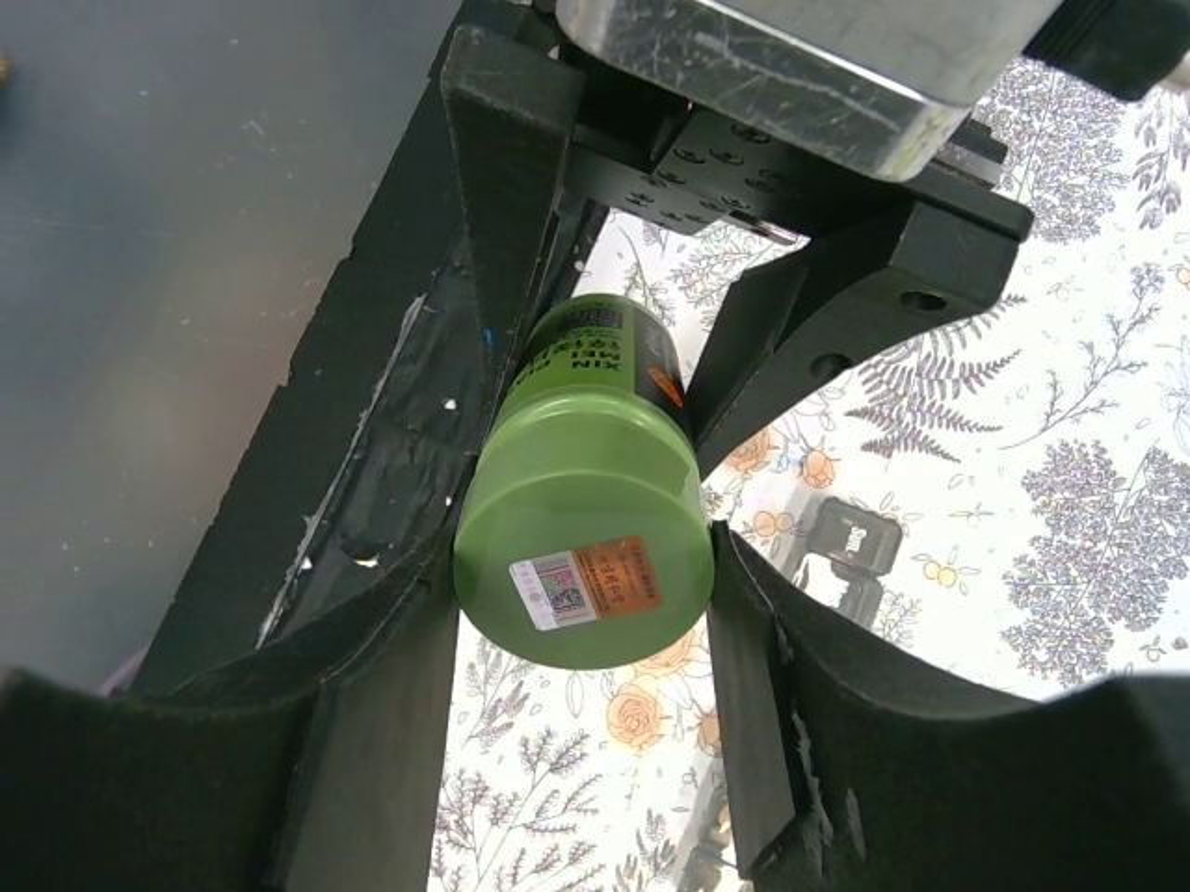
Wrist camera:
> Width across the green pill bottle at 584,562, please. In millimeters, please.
45 mm.
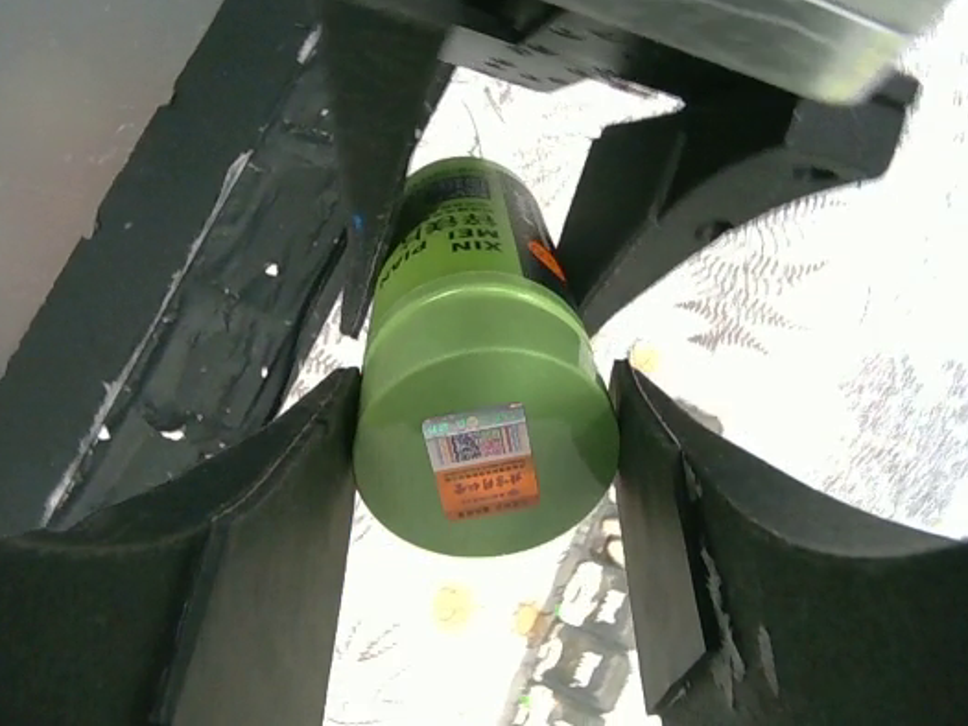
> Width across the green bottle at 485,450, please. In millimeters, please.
44 mm.
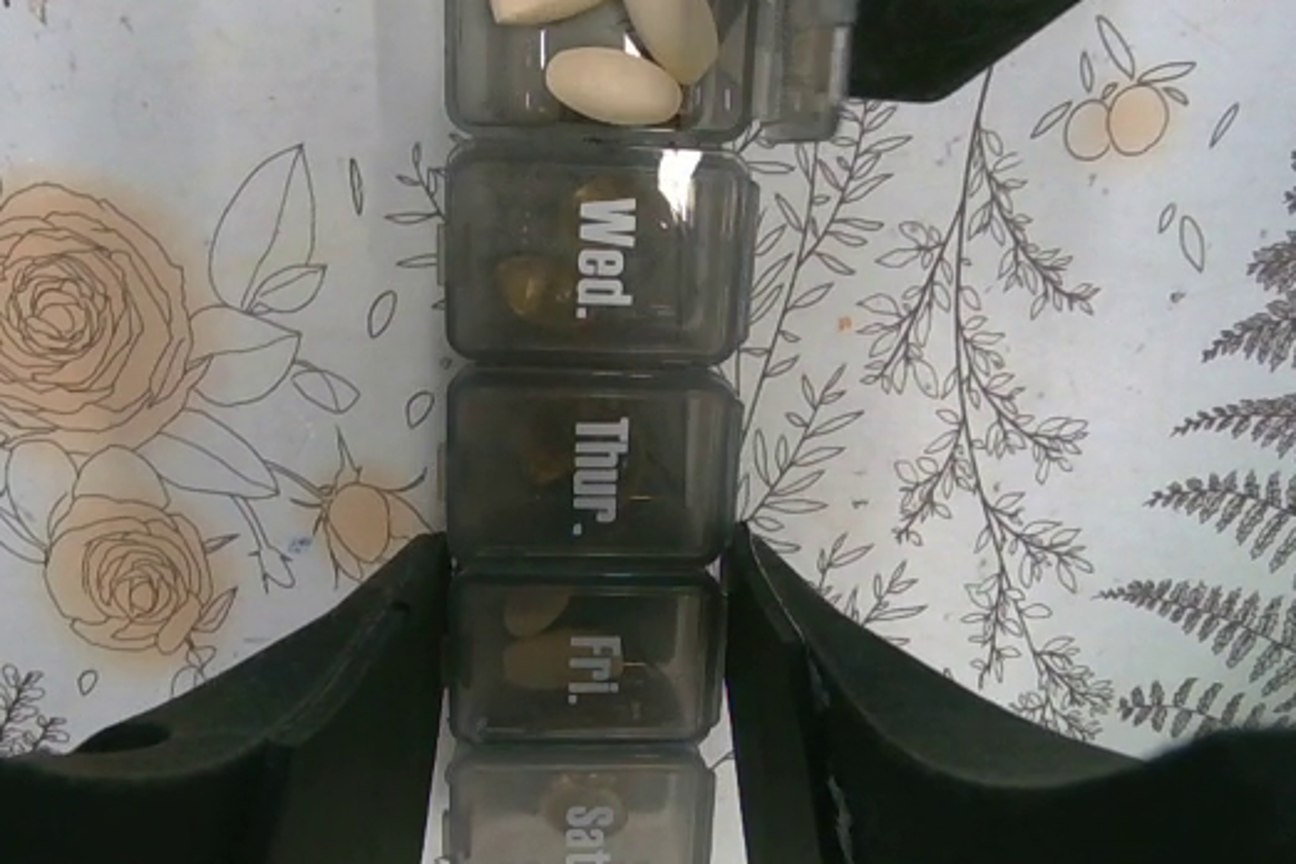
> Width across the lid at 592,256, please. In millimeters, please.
27 mm.
